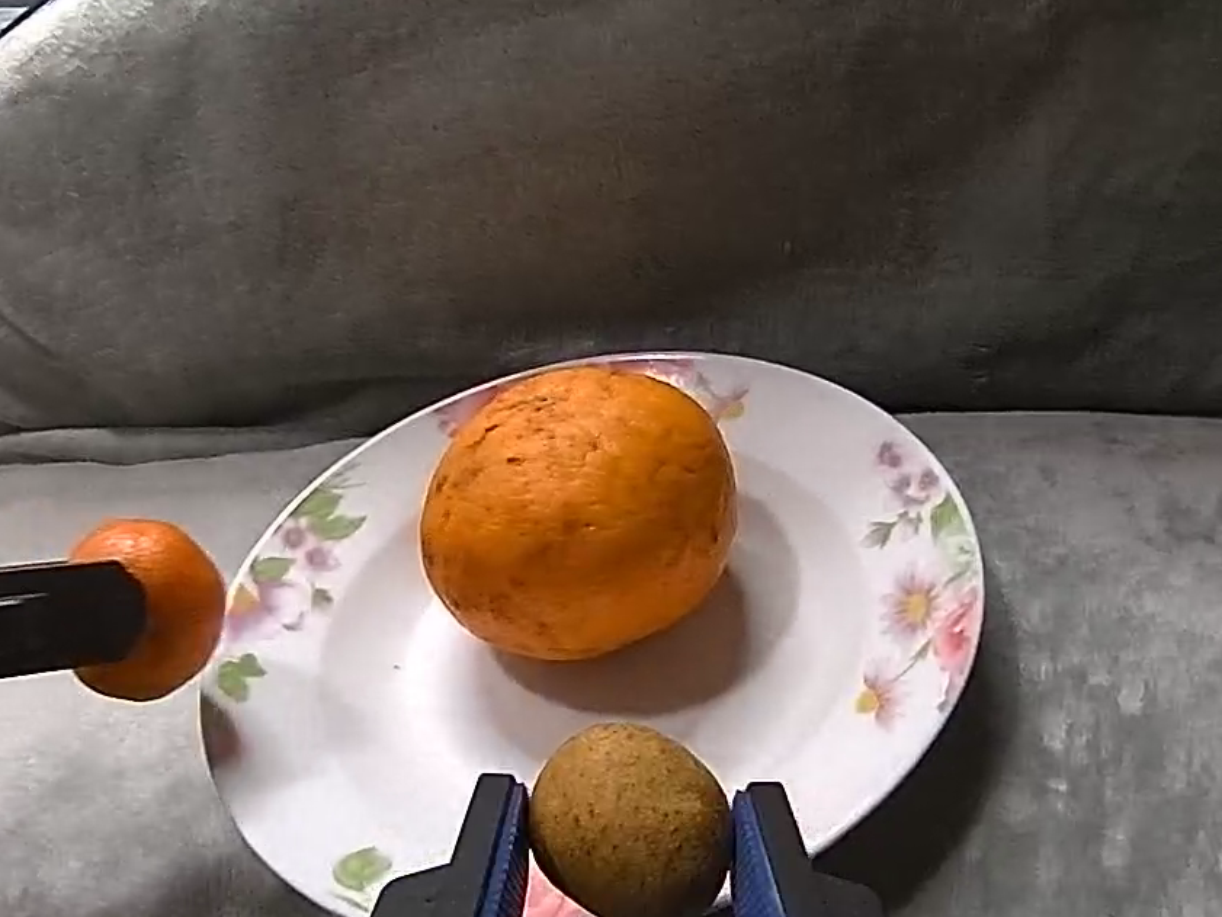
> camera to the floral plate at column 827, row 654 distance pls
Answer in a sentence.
The floral plate at column 827, row 654 has a depth from the camera of 19.0 cm.
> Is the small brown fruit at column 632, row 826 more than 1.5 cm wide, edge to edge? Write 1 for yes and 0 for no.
1
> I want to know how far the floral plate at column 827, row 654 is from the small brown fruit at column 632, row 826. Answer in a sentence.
Between the floral plate at column 827, row 654 and the small brown fruit at column 632, row 826, the distance is 9.3 cm.
